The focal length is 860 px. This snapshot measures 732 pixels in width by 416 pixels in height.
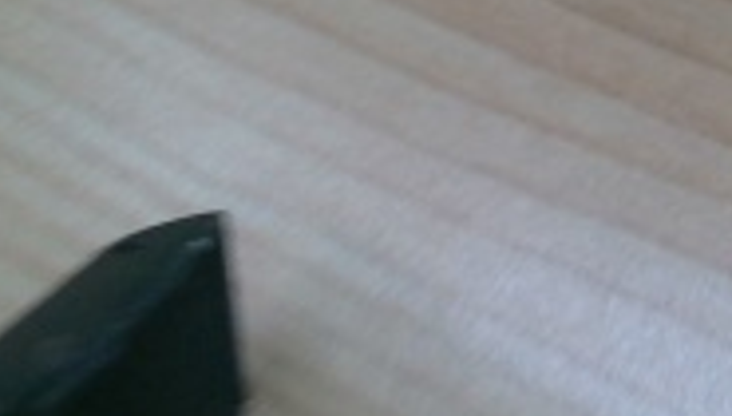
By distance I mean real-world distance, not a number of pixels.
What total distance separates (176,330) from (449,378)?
0.036 meters

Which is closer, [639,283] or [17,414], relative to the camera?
[17,414]

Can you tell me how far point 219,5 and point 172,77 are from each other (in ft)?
0.042

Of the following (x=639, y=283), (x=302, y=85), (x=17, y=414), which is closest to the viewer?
(x=17, y=414)

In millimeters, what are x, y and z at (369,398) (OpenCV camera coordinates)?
(1, 22, 102)

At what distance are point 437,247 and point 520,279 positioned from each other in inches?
0.44

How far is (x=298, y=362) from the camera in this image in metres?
0.106

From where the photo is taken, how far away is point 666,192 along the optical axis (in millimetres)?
105

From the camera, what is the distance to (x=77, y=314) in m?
0.073

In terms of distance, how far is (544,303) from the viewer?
4.03 inches

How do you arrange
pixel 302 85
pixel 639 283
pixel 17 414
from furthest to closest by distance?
pixel 302 85 > pixel 639 283 > pixel 17 414

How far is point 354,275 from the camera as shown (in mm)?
109

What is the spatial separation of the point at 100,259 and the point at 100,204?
3.9 cm

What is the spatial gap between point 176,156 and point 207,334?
0.143 feet

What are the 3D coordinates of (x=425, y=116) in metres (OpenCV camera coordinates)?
(0.008, -0.012, 0.116)

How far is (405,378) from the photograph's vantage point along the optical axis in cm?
10.2

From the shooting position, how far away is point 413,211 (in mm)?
111

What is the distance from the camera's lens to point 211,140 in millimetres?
120

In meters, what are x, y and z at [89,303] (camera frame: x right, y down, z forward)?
(-0.021, 0.008, 0.075)

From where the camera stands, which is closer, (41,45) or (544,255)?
(544,255)

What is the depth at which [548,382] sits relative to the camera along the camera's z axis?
99 millimetres

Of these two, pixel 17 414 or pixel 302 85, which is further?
pixel 302 85
